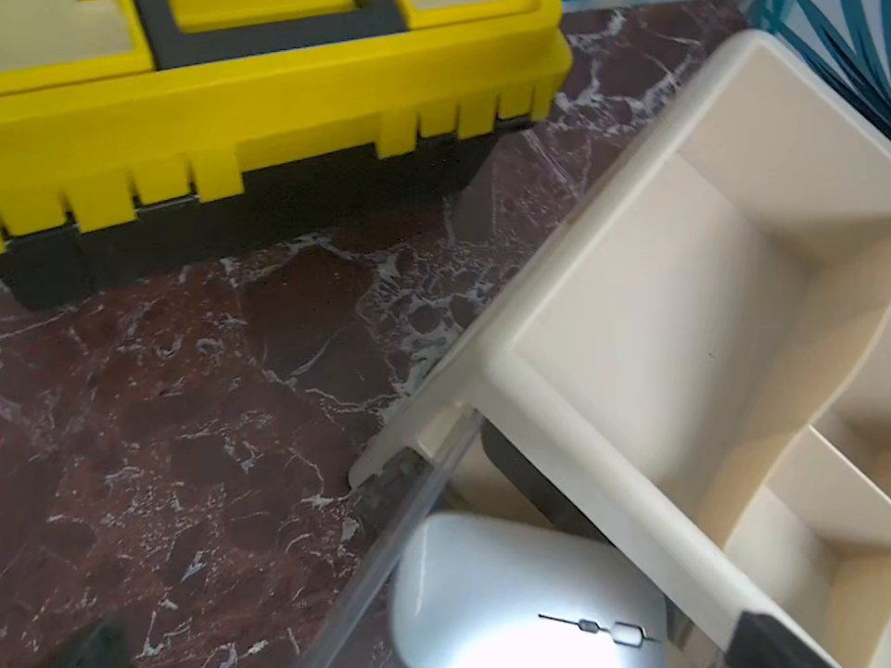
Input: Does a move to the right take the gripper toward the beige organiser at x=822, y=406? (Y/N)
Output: Y
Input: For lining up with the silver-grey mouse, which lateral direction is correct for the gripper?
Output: right
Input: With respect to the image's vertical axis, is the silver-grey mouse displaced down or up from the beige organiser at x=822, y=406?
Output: down
